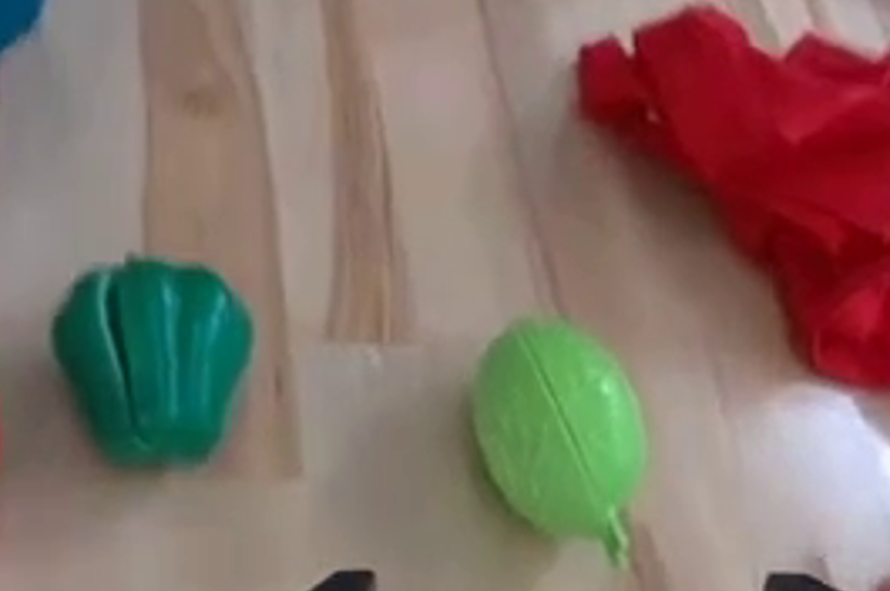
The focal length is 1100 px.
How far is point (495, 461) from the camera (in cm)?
31.8
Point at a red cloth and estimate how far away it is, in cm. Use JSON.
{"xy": [824, 135], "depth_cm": 39.0}
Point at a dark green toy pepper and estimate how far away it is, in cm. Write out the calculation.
Location: (152, 324)
Edges: (154, 263), (154, 461)
Size in pixels = 461 − 263 = 198 px
Real size ≈ 5.1 cm
Distance = focal length × real size ÷ size in pixels = 1100 × 5.1 ÷ 198 = 28.3 cm
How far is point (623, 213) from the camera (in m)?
0.427
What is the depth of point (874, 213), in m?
0.399
